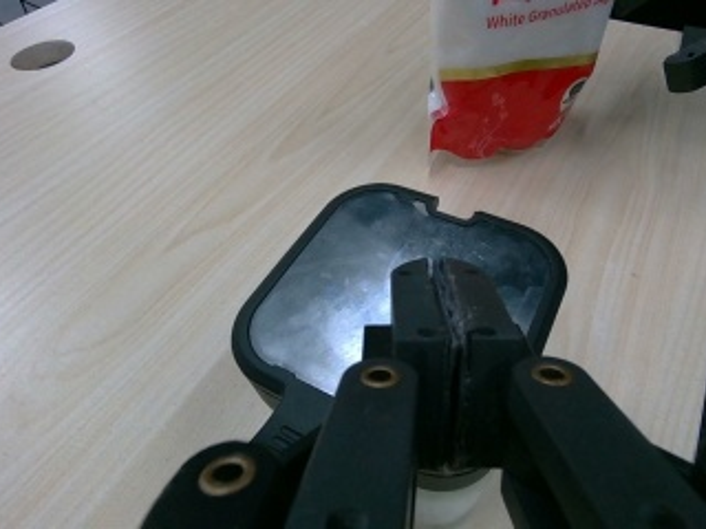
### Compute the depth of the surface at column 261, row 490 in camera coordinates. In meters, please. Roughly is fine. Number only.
0.06

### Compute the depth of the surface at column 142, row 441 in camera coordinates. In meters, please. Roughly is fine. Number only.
0.20

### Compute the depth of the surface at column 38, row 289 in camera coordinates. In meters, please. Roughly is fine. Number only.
0.25

